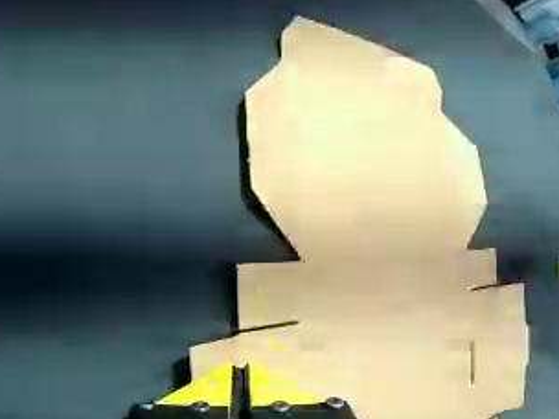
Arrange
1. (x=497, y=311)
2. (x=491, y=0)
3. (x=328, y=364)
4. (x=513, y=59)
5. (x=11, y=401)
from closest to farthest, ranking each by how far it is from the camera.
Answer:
(x=11, y=401)
(x=328, y=364)
(x=497, y=311)
(x=513, y=59)
(x=491, y=0)

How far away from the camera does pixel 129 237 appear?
0.18m

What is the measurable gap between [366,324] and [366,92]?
17.6 centimetres

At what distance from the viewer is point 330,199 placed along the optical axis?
0.825ft

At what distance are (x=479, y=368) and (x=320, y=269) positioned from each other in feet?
0.69

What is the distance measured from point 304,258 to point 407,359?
0.389ft

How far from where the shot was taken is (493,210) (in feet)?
1.22

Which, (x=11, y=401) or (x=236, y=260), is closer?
(x=11, y=401)

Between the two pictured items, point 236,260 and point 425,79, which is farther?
point 425,79

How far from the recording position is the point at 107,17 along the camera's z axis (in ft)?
0.66

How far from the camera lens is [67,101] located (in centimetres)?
18.1

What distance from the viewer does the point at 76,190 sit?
0.576 feet

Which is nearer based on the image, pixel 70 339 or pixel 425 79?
pixel 70 339

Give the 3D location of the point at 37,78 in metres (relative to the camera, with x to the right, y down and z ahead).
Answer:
(-0.130, -0.074, 0.174)

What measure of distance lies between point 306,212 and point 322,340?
0.263ft

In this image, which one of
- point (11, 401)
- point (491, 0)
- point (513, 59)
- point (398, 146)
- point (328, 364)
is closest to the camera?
point (11, 401)

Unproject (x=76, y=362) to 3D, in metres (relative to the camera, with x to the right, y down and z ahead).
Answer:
(-0.097, 0.074, 0.158)

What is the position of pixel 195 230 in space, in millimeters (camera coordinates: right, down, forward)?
(-45, 11, 204)

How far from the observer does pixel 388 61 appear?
321 millimetres

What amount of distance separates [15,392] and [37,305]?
0.05 metres

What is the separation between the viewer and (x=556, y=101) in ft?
2.08

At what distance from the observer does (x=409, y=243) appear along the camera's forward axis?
0.28 m
